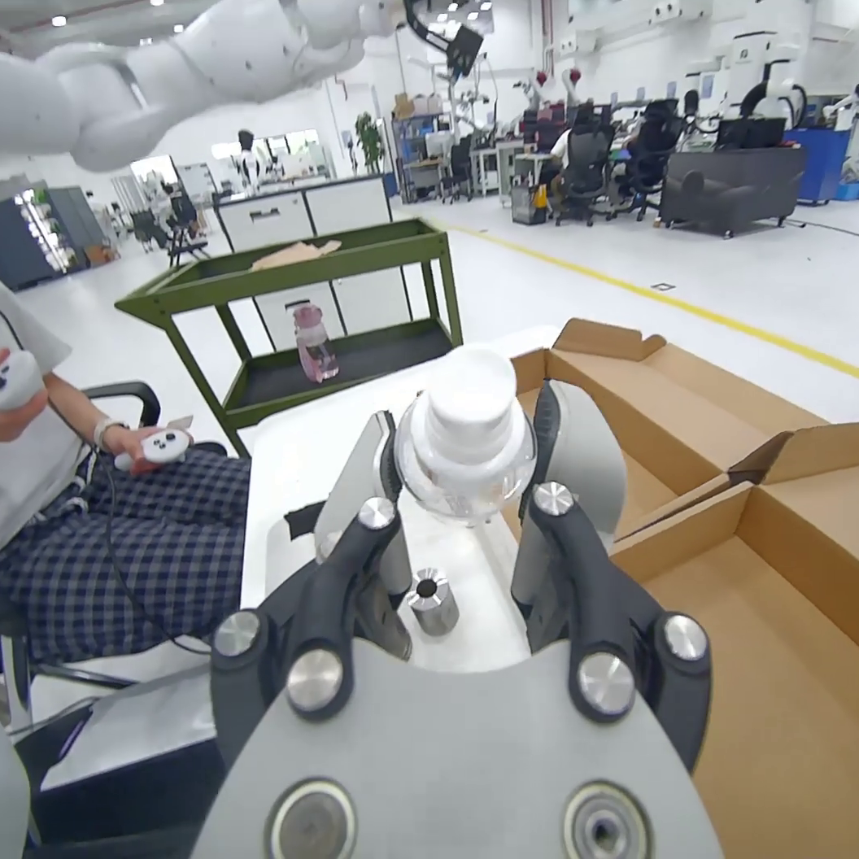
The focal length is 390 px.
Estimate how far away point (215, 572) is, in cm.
53.2
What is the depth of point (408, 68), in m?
5.358
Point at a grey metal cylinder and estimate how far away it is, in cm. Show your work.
Location: (431, 598)
Opposite edges: (418, 570), (444, 634)
Size in the image = √((444 - 418)² + (634 - 570)²) = 69 px
Real size ≈ 6.1 cm
Depth = focal length × real size / size in the image = 390 × 6.1 / 69 = 34.5 cm
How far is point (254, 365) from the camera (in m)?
1.246
